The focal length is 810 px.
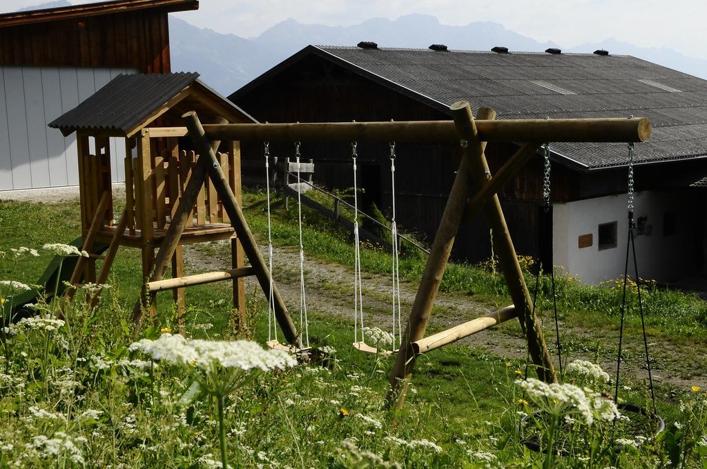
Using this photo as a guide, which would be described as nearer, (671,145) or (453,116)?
(453,116)

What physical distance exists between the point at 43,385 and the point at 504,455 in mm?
2142

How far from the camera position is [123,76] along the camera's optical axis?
29.1 ft

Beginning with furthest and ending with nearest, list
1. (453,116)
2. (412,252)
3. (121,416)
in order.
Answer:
1. (412,252)
2. (453,116)
3. (121,416)

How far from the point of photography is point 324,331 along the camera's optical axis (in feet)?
32.3

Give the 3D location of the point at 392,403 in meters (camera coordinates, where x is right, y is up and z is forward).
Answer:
(0.21, -0.89, 4.25)

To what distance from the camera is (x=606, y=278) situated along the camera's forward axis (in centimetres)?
1838

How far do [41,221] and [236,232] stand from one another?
9981 mm

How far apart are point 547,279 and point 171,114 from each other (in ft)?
21.8

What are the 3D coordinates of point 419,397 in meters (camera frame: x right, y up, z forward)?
(0.57, -1.40, 6.91)

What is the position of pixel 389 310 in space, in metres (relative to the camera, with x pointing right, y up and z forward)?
(0.51, -1.05, 11.23)

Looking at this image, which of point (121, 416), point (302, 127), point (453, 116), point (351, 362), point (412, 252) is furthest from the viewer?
point (412, 252)

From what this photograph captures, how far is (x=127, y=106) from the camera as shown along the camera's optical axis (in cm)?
777

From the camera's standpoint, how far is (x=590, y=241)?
17656 mm

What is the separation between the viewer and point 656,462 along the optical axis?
11.0ft

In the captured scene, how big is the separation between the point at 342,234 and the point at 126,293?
21.8ft

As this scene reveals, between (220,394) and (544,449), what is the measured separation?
2018 mm

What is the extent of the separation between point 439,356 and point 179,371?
509cm

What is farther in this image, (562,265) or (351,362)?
(562,265)

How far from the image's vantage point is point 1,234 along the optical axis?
14.4 meters

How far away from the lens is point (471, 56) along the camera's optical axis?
25062mm

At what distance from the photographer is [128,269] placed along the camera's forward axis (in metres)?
12.9

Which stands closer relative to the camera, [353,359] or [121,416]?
[121,416]
